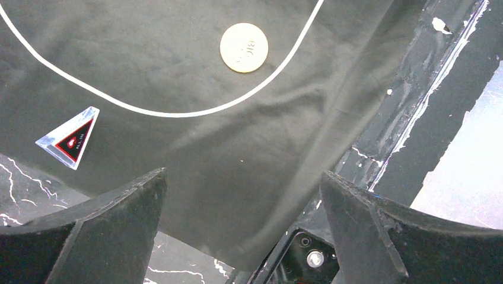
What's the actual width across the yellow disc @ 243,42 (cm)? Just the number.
5.0

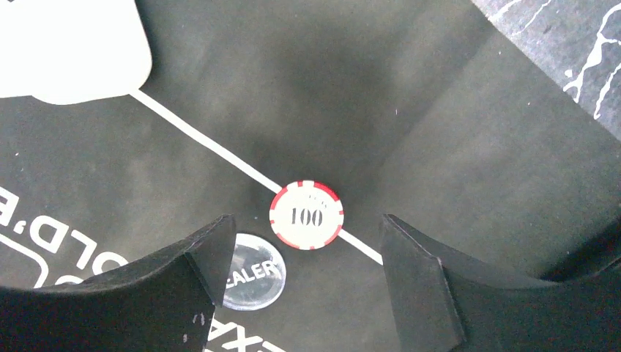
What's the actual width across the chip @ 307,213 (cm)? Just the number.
4.0

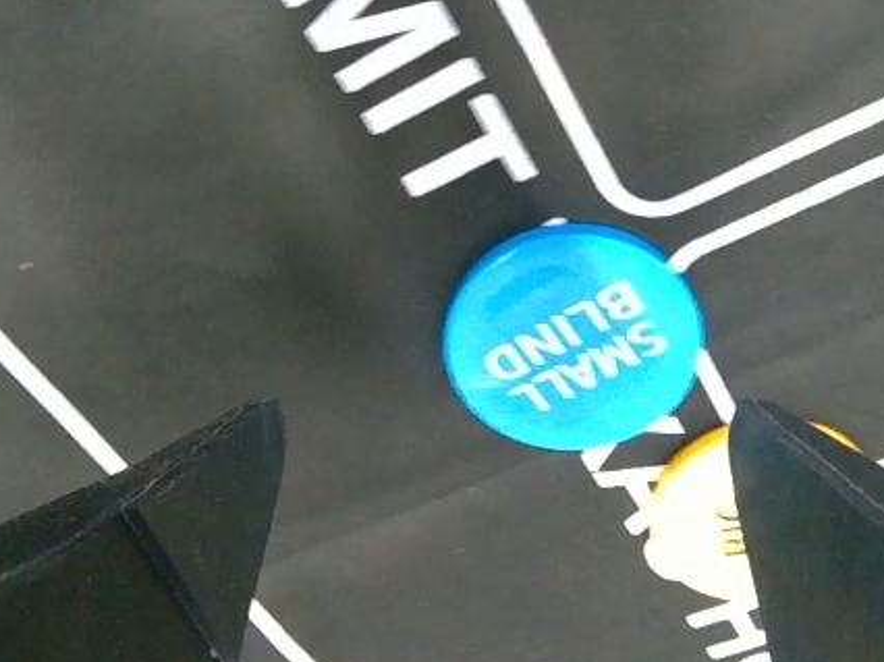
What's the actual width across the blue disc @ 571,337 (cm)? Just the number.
5.0

